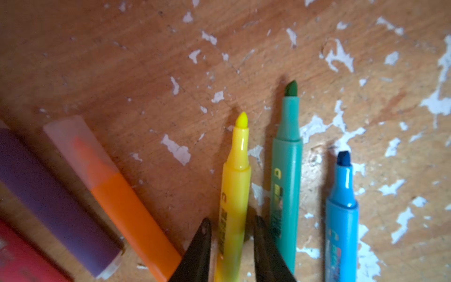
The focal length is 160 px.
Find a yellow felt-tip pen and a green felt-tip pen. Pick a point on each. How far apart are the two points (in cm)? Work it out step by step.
Yellow felt-tip pen: at (235, 186), depth ≈ 7.9 cm
Green felt-tip pen: at (285, 175), depth ≈ 7.9 cm
Gap in the image plane ≈ 2.6 cm
Depth gap = 7.9 − 7.9 = 0.0 cm
Straight-line distance = √(gap in the image plane² + depth gap²) = √(2.6² + 0.0²) = 2.6 cm
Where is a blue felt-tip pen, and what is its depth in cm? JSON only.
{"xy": [341, 219], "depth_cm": 8.2}
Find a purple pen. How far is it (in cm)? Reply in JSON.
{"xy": [49, 195], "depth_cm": 8.9}
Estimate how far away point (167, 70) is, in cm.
8.2
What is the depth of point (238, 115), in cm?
8.6
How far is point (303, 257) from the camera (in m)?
0.10
